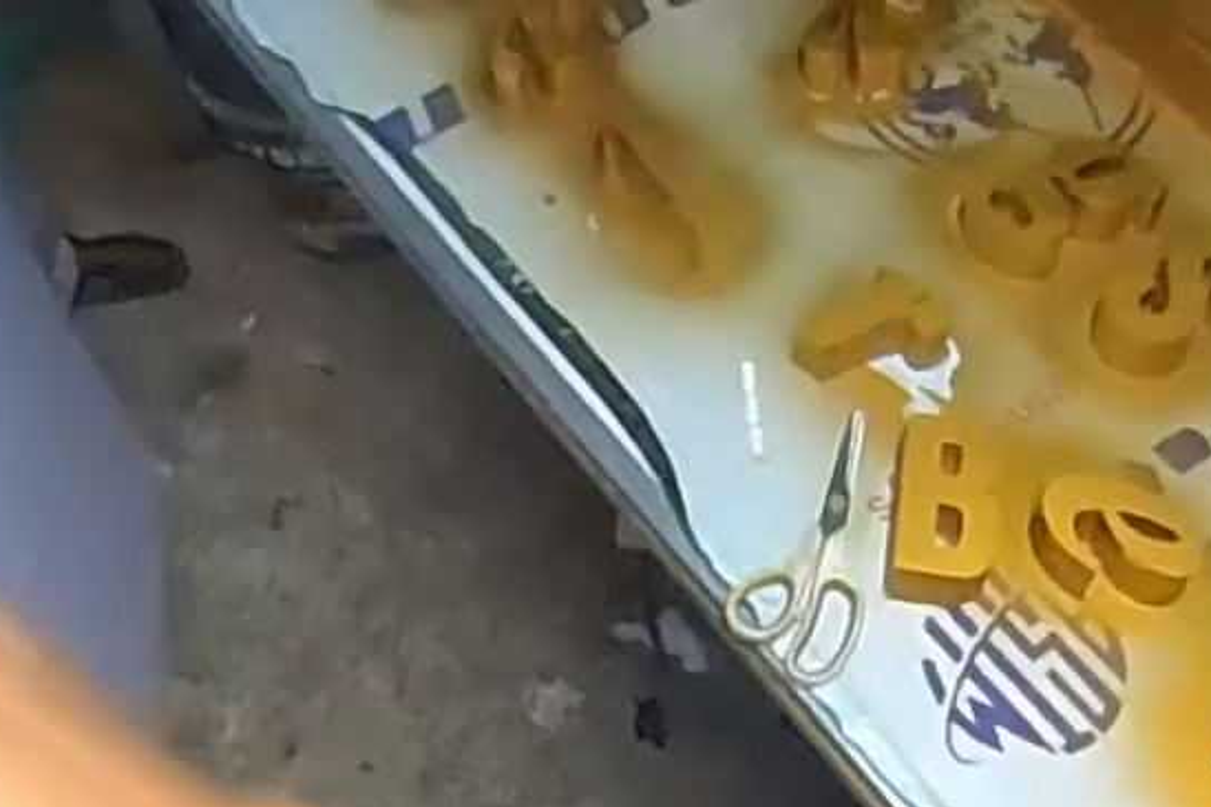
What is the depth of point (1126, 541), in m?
0.84
